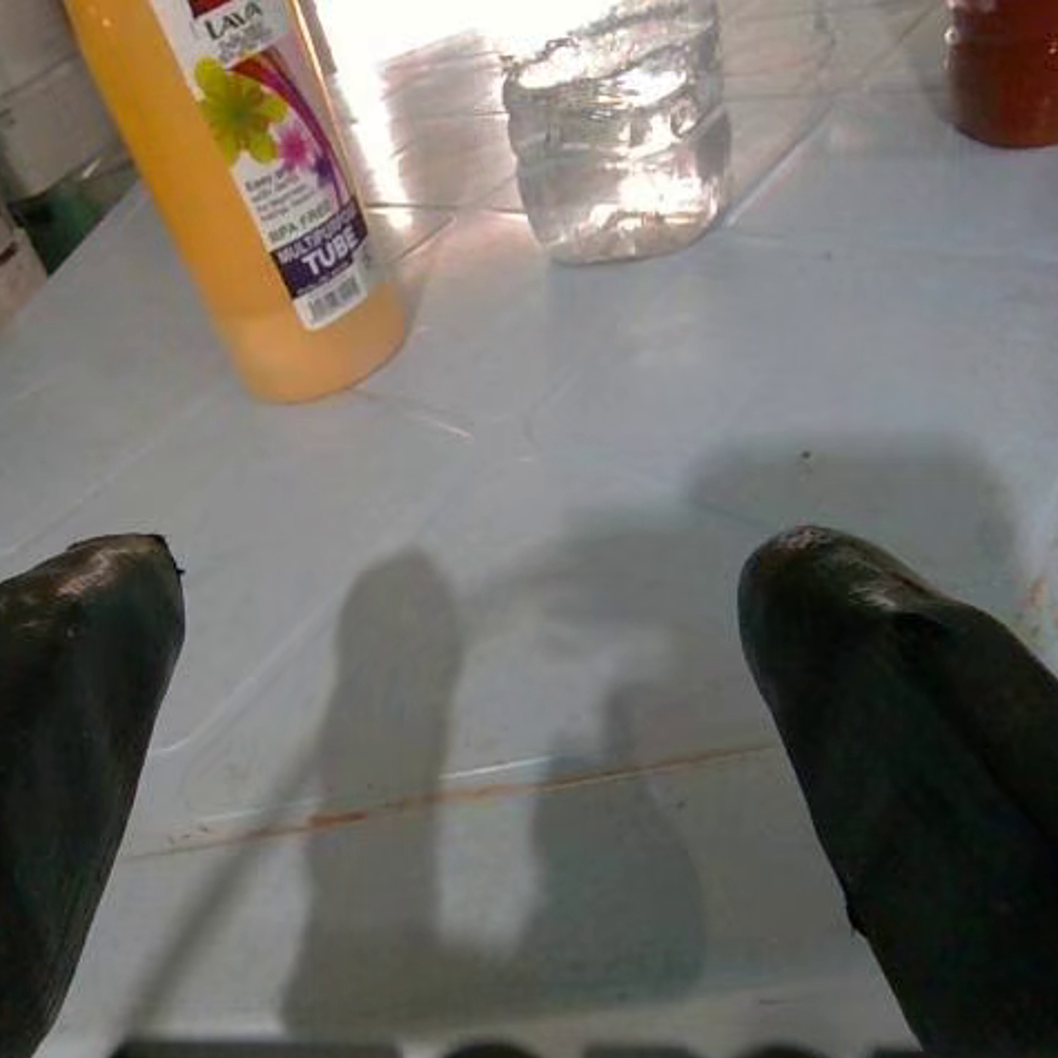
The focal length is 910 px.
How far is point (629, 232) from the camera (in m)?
0.260
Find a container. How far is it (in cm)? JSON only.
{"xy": [1030, 61], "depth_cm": 22.9}
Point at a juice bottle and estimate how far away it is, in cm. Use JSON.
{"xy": [212, 90], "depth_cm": 20.4}
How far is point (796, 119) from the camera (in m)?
0.317
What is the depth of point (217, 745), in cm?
16.7
